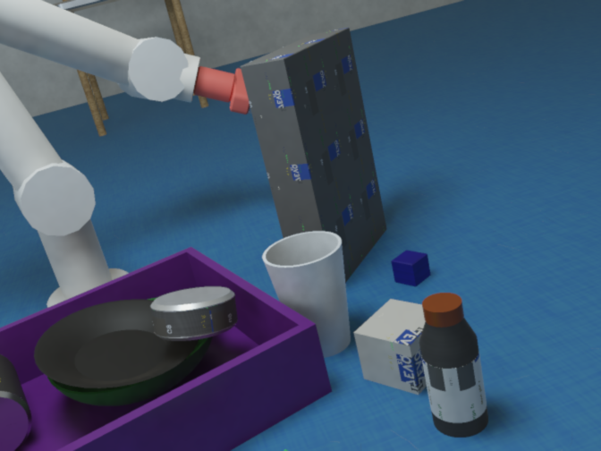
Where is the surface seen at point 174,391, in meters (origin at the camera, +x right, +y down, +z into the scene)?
(-0.104, 0.138, 0.527)

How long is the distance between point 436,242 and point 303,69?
0.984 ft

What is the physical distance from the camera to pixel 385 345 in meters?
0.57

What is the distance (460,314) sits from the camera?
1.600 ft

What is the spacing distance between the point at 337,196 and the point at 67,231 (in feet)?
1.14

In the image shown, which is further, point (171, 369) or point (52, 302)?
point (52, 302)

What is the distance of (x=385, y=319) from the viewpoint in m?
0.60

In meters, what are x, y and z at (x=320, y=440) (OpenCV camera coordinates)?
(0.017, 0.184, 0.547)

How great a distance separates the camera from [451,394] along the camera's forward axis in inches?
19.73

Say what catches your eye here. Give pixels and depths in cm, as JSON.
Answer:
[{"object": "cube", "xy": [410, 268], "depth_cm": 74.8}, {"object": "plate", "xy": [108, 346], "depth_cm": 66.8}, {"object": "box", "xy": [393, 346], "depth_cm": 56.9}, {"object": "cup", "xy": [313, 284], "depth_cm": 62.0}]

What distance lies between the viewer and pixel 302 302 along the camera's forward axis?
2.067 feet

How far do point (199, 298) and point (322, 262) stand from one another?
12.6cm

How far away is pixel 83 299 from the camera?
0.76 m

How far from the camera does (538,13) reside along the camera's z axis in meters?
2.56

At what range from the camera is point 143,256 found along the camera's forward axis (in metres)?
1.05

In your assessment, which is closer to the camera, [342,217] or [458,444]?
[458,444]

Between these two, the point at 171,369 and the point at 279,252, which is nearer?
the point at 171,369

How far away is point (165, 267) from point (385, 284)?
27.5 cm
